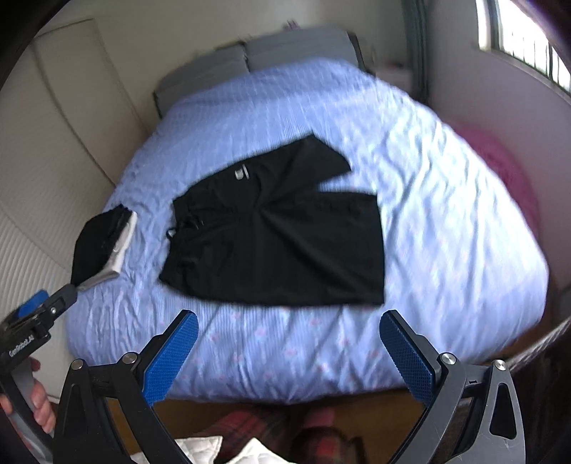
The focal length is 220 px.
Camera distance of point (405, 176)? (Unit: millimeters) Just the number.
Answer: 512
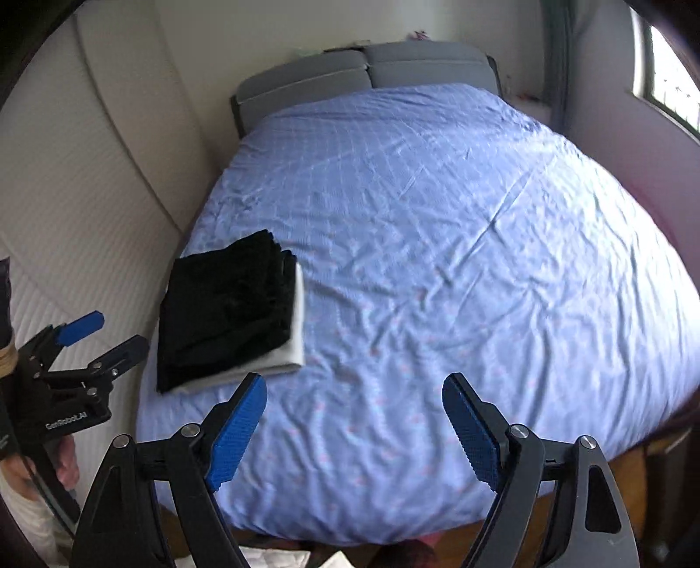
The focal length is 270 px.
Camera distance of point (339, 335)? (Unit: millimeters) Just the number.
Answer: 475
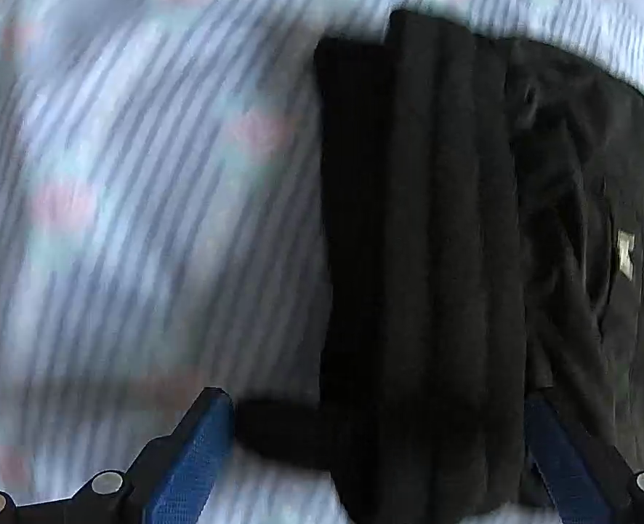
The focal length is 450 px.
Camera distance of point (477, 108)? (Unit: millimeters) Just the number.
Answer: 145
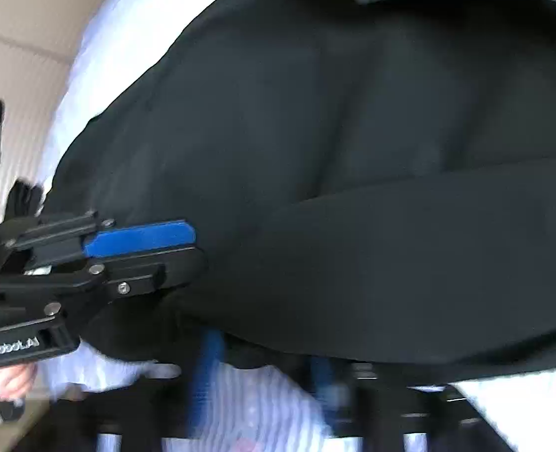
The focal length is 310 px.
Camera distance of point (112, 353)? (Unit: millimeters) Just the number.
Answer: 197
